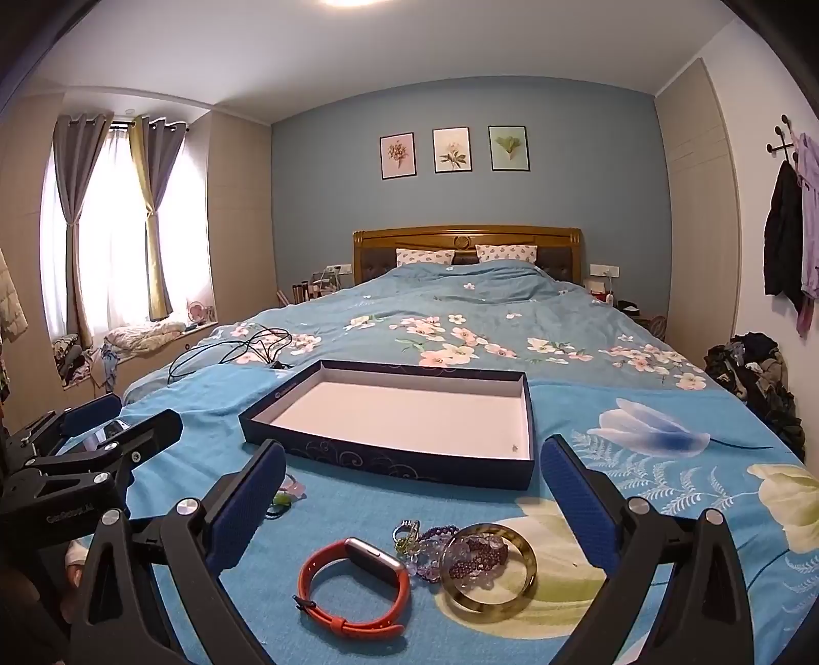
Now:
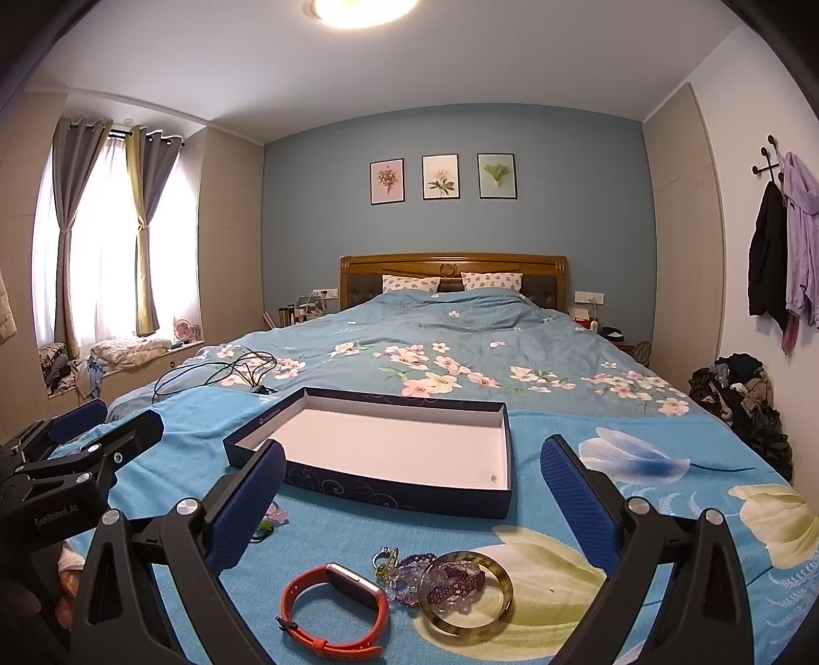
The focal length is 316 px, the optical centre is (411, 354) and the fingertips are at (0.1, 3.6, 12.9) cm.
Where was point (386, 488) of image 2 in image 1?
[406, 459]
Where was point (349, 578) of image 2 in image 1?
[369, 553]
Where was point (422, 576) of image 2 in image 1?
[443, 550]
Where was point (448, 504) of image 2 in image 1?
[470, 474]
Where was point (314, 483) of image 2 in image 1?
[332, 455]
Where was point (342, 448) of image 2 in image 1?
[360, 420]
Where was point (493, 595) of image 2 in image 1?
[516, 570]
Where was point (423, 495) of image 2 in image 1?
[444, 465]
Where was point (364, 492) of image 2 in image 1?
[383, 463]
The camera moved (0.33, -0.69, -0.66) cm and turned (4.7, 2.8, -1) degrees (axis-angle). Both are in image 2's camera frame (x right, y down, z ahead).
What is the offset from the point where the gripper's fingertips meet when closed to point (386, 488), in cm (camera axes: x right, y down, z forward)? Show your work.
Same point in image 1: (406, 459)
Lens distortion: small
Corrected for the turn = (406, 459) rotated by (-4.7, -2.8, 1) degrees = (388, 489)
Disparity in x = 388 - 386 = 2 px, too small to triangulate
Depth ≈ 25.3 cm
Right of the camera ≈ -2.1 cm
Down from the camera ≈ 11.6 cm
Offset = (right, down, depth) - fingertips = (-2.1, 11.6, 25.3) - (0.1, 3.6, 12.9) = (-2.2, 8.0, 12.4) cm
Between the fingers? no
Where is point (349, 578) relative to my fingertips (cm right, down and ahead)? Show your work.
Same point in image 1: (369, 553)
Lens distortion: too large to triangulate
Depth ≈ 15.6 cm
Right of the camera ≈ -3.8 cm
Down from the camera ≈ 13.9 cm
Offset = (right, down, depth) - fingertips = (-3.8, 13.9, 15.6) - (0.1, 3.6, 12.9) = (-3.9, 10.3, 2.7) cm
Between the fingers? no
